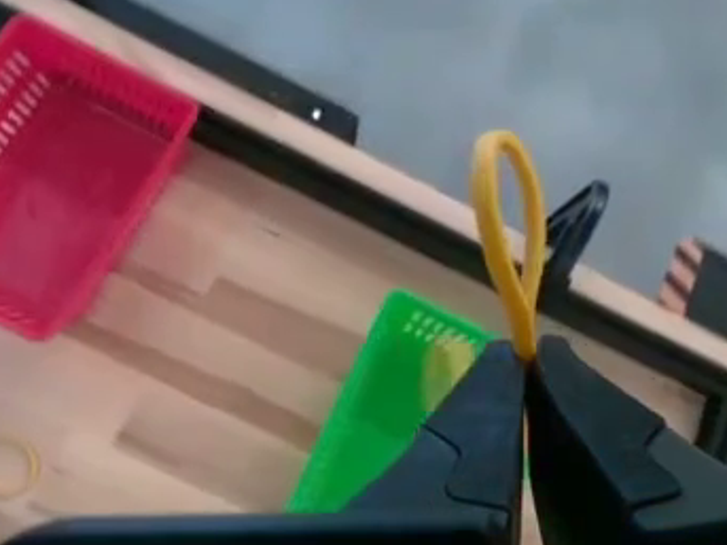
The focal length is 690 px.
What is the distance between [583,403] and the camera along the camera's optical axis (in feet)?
0.251

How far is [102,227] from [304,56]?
1043mm

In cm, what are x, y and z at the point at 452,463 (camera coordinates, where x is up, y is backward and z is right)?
(-1.8, -6.5, 0.9)

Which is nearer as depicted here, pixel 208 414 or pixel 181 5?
pixel 208 414

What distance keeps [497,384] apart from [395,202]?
365mm

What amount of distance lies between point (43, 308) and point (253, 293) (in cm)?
11.7

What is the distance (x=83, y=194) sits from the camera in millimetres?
444

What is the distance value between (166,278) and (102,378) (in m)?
0.067

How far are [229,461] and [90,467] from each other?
0.249 feet

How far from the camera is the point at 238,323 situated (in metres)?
0.438

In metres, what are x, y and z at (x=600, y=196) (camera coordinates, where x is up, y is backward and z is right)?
(0.049, -0.427, 0.154)

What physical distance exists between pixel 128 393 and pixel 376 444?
0.148 meters

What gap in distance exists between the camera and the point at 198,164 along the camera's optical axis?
45.5 centimetres

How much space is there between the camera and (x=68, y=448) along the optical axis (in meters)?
0.418

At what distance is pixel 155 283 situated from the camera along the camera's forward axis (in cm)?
43.9

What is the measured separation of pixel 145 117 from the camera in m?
0.443

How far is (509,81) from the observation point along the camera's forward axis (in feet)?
4.674

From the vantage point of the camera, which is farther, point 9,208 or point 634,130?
point 634,130

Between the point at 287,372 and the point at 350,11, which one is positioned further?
the point at 350,11

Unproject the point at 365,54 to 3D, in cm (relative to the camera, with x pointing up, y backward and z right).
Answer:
(44.8, -141.1, 0.8)

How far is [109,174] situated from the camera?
0.448m

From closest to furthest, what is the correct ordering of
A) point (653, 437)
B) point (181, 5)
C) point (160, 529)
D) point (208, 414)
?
point (160, 529) < point (653, 437) < point (208, 414) < point (181, 5)

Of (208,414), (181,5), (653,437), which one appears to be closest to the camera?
(653,437)
